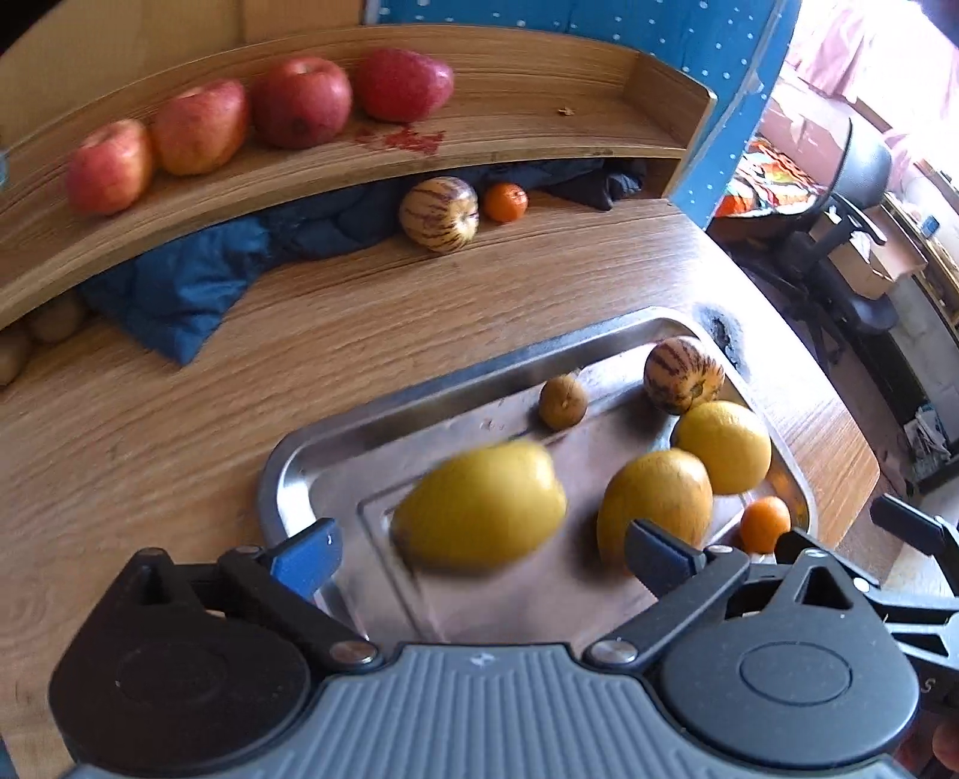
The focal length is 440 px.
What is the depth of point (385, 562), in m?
0.19
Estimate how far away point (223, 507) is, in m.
0.19
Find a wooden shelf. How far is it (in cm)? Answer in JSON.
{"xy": [510, 108], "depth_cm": 30.8}
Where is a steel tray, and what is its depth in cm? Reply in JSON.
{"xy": [312, 444], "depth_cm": 20.0}
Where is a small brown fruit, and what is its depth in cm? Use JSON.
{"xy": [562, 402], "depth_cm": 23.1}
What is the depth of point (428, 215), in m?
0.26
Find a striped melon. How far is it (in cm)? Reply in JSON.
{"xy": [684, 375], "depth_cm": 22.8}
